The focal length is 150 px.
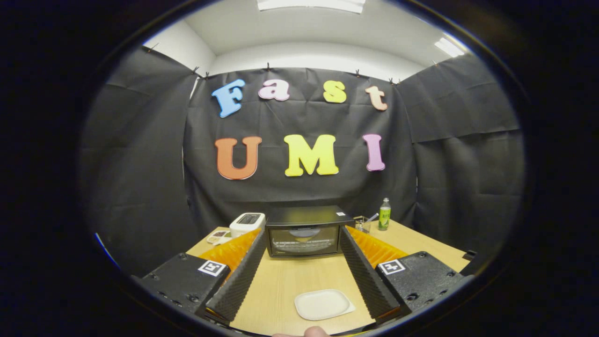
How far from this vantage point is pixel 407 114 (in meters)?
1.053

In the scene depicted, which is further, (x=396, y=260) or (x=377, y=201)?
(x=377, y=201)

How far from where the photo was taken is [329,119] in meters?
1.008

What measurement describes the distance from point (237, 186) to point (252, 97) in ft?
2.393

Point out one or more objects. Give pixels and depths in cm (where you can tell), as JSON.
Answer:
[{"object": "white plate", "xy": [322, 304]}, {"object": "white toaster", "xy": [246, 223], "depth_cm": 55.2}, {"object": "toaster oven", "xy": [305, 231], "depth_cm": 49.2}, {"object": "clear glass cup", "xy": [361, 223]}, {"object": "green bottle", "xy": [385, 214], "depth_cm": 69.0}]

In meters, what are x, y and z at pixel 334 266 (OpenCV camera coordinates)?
(0.110, 0.371, 0.440)

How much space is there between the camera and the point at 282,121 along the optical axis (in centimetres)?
96.6

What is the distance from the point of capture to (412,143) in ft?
3.425

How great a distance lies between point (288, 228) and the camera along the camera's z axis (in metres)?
0.485

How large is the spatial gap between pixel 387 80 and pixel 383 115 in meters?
0.582

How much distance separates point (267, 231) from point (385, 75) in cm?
184.0

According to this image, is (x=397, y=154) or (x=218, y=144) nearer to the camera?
(x=218, y=144)

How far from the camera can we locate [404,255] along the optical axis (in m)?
0.075

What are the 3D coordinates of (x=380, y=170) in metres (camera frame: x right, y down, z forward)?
(0.562, -0.035, 1.015)

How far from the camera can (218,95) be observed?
0.896m

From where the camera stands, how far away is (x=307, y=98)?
99.2 cm

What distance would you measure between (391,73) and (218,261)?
1990 millimetres
